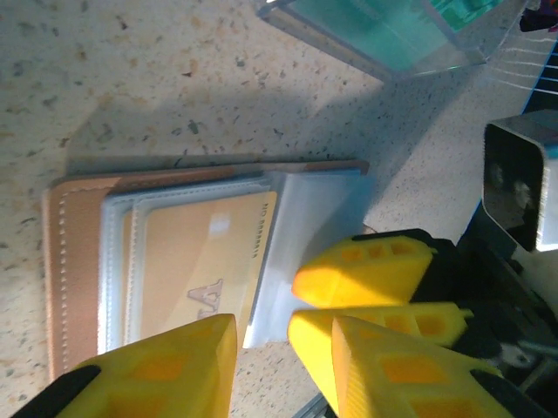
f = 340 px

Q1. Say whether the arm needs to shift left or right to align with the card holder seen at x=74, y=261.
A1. left

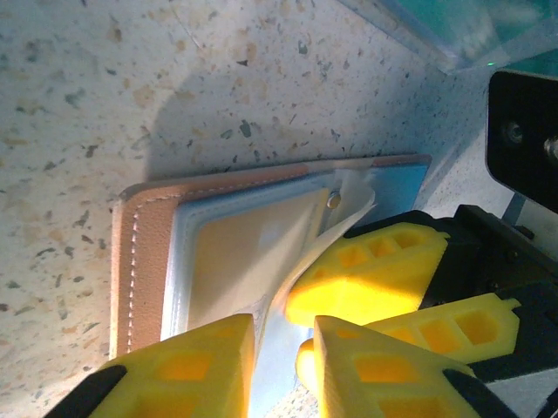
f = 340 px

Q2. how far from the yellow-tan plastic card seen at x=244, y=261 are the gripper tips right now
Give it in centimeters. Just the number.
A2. 2.3

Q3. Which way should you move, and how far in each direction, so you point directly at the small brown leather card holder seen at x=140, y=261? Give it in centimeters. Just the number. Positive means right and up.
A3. [-3.3, +2.7]

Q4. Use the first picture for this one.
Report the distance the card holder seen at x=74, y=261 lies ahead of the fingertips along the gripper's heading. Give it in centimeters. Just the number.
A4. 0.6

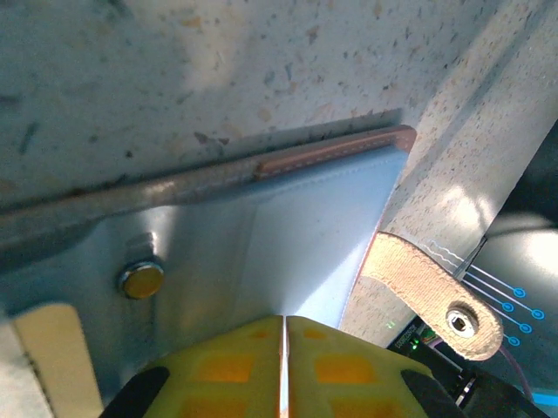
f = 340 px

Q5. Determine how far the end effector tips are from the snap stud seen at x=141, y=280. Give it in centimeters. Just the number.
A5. 5.3

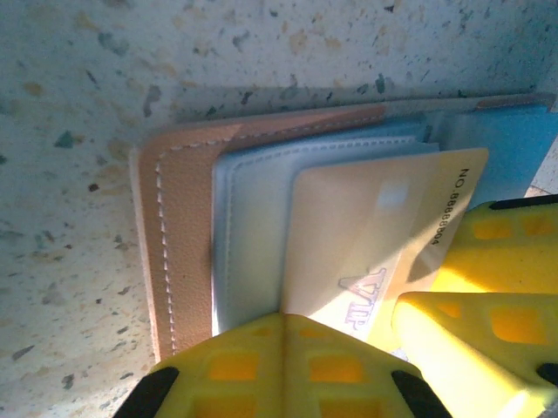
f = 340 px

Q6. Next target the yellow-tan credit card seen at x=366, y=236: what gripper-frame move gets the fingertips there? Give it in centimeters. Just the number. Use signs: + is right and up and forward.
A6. [+2.2, +2.6, +0.9]

